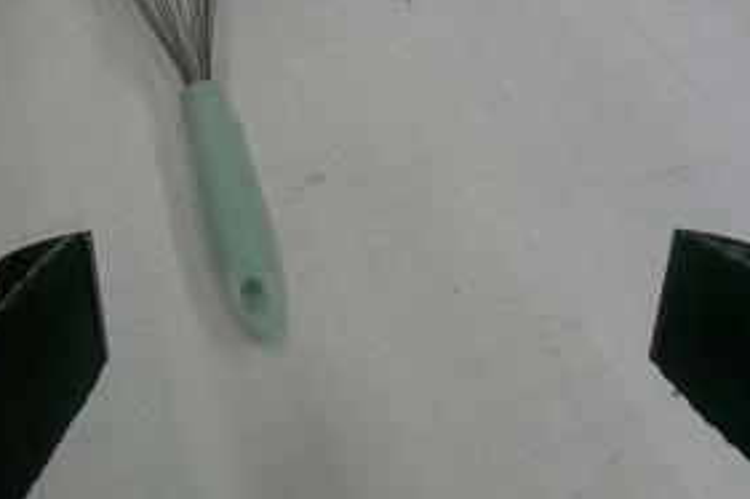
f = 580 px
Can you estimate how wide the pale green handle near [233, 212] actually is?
~0.026m.
